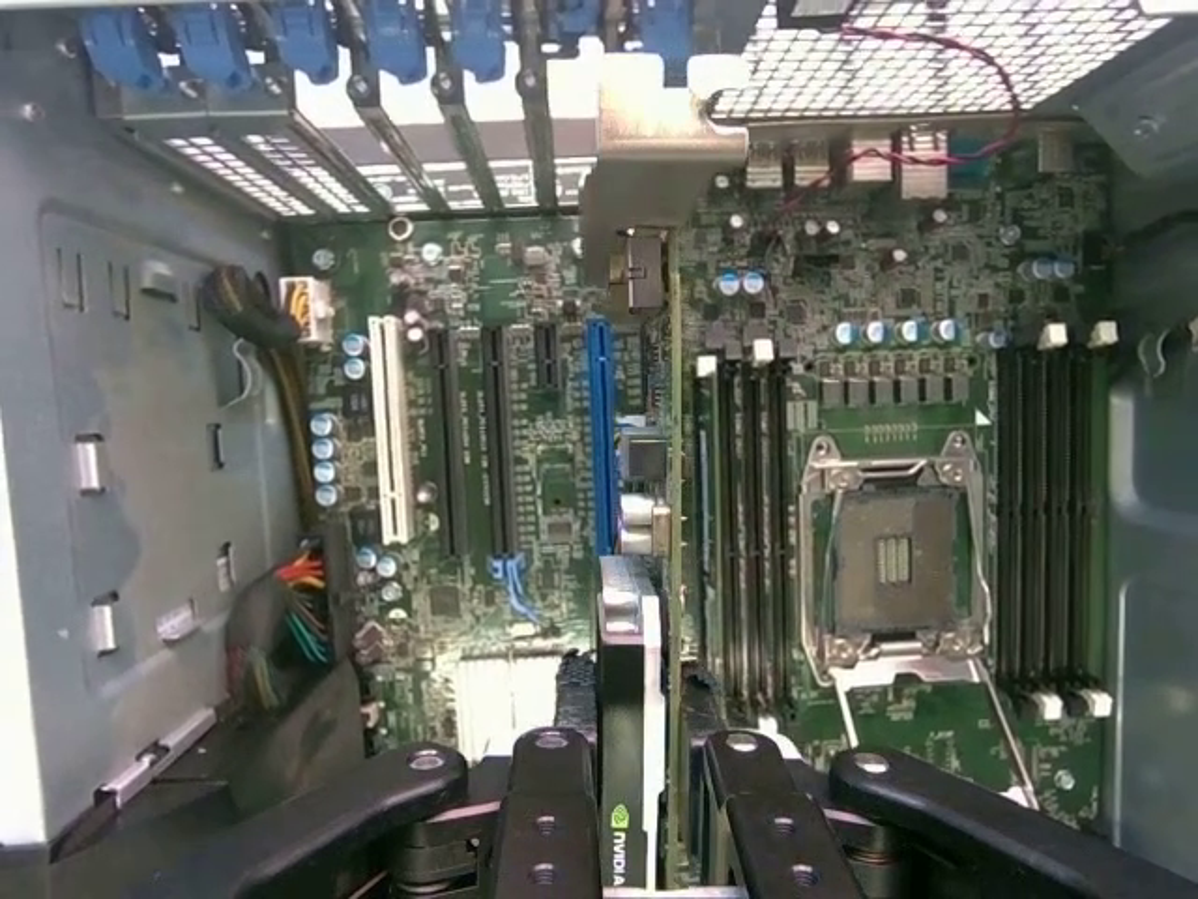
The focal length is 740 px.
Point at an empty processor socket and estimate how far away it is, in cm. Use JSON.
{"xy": [899, 555], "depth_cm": 29.9}
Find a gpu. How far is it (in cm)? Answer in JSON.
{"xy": [633, 630], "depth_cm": 13.4}
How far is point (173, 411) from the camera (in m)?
0.208
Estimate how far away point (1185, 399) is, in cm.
26.6
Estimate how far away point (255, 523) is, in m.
0.255
